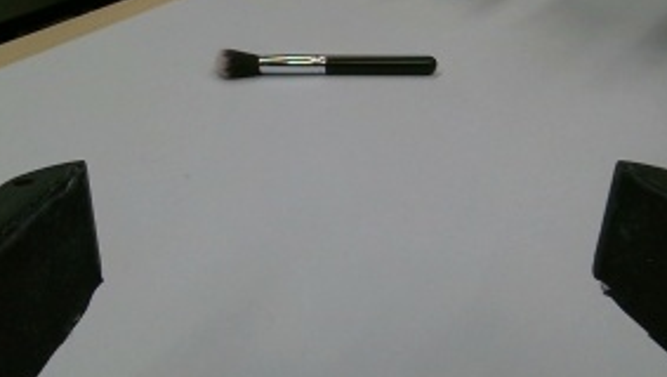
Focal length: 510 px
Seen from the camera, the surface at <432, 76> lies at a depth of 34.9 cm.
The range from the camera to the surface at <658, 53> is 36.7 cm.
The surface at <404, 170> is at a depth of 27.4 cm.
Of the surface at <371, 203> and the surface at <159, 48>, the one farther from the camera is the surface at <159, 48>.
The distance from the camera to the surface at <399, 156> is 28.3 cm.
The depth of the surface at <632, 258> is 8.8 cm.
